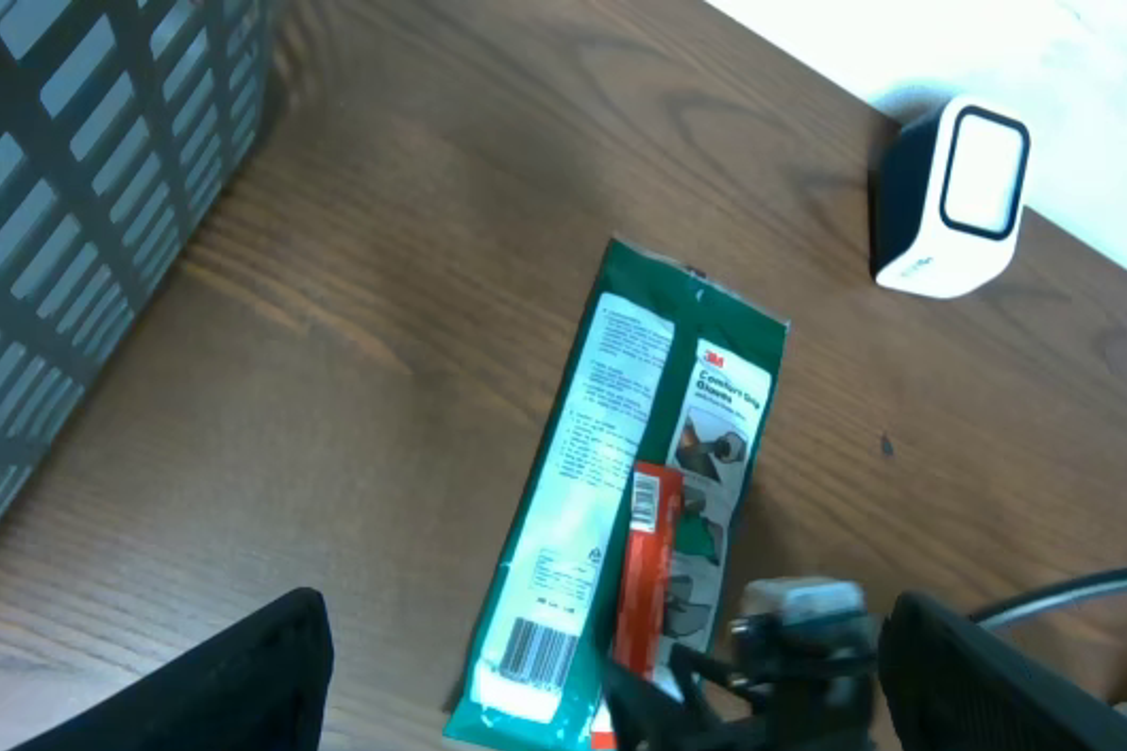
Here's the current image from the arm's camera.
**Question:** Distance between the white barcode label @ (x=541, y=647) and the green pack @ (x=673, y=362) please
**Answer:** About 18.3 centimeters

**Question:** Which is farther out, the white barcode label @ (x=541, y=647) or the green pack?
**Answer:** The green pack

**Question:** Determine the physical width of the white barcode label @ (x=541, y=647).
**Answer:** About 3.6 centimeters

